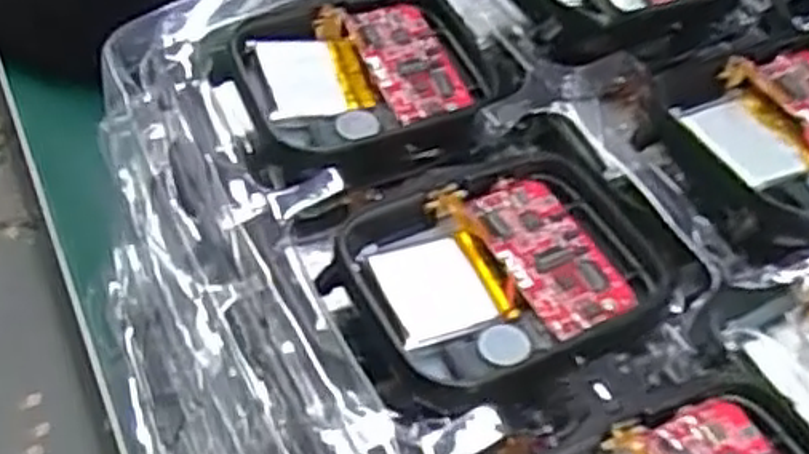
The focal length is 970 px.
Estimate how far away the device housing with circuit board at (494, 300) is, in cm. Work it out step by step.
Opposite edges: (358, 351), (630, 216)
Real size ≈ 4.6 cm
Apparent size = √((630 - 358)² + (351 - 216)²) = 304 px
Depth = focal length · real size / apparent size = 970 · 4.6 / 304 = 14.7 cm
